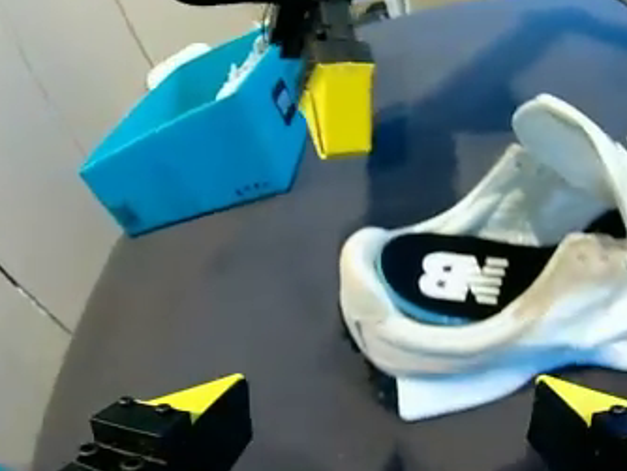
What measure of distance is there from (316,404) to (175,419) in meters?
0.220

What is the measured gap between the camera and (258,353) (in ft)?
1.076

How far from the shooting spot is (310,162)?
50.9cm

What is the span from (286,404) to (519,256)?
0.197 m

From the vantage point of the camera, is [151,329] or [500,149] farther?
[151,329]

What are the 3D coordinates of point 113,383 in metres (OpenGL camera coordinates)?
(-0.230, -0.160, -0.382)

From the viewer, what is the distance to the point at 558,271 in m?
0.147

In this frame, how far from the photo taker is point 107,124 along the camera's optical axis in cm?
195.0

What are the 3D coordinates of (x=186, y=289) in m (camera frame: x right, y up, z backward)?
(-0.145, -0.060, -0.433)

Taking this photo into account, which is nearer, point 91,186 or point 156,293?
point 156,293

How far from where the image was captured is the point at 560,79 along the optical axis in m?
0.420

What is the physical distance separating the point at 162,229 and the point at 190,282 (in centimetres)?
16.0

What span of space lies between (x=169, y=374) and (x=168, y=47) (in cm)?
248.6

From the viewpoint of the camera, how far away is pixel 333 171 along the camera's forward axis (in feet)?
1.539

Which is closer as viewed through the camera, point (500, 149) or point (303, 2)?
point (303, 2)

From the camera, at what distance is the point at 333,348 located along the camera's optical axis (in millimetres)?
299

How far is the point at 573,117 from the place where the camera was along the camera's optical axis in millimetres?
133

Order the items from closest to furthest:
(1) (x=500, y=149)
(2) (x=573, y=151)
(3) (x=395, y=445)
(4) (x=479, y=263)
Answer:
(2) (x=573, y=151), (4) (x=479, y=263), (3) (x=395, y=445), (1) (x=500, y=149)

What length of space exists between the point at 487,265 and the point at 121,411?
18.8 centimetres

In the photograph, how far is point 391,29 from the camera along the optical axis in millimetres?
811

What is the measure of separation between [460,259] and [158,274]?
396 millimetres

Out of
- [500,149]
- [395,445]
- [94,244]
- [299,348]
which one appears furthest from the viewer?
[94,244]

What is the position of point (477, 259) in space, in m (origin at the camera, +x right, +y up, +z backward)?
(0.089, -0.014, -0.202)
